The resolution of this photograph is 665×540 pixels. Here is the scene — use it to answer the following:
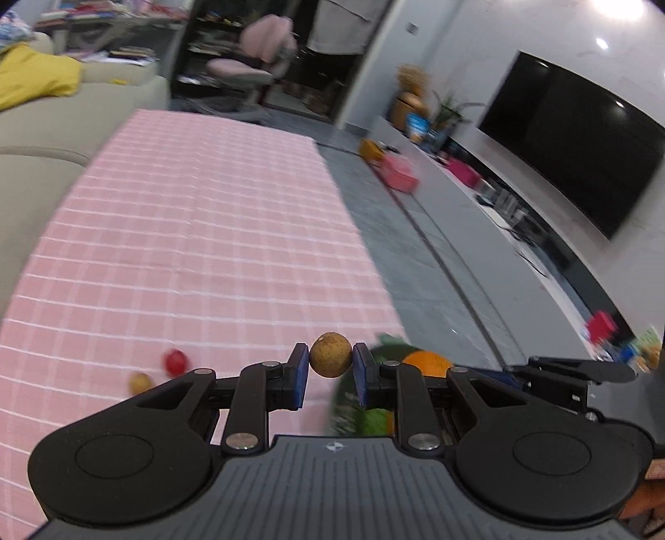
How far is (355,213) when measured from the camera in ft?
5.343

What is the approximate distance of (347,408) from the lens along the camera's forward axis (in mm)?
315

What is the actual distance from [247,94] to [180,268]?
7.568 ft

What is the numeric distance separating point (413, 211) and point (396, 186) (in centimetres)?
26.9

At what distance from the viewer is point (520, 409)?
64 mm

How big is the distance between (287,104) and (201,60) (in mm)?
1146

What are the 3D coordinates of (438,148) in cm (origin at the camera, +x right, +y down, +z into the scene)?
(79.3, -100.1, 217.2)

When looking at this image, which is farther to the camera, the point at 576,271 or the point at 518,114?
the point at 518,114

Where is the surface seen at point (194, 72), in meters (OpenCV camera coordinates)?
(-1.257, -1.819, 2.097)

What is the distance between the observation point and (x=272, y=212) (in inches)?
22.92

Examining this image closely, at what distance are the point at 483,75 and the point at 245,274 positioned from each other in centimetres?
239.0

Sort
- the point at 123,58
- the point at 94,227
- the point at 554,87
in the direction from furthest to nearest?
the point at 554,87, the point at 123,58, the point at 94,227

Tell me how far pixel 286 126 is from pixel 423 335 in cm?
203.3

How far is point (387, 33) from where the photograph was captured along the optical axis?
2179 mm

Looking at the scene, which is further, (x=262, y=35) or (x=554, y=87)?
(x=262, y=35)

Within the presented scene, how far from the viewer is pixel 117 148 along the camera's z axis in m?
0.547

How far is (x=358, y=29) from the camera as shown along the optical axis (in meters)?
2.500

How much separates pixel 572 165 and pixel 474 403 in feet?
5.819

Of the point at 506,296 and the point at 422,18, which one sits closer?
the point at 506,296

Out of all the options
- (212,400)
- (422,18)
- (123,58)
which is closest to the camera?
(212,400)

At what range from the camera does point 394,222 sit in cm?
172.7

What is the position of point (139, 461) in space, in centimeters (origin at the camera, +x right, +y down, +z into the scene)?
(-4.0, 3.8, 4.6)

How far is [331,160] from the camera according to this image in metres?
2.075
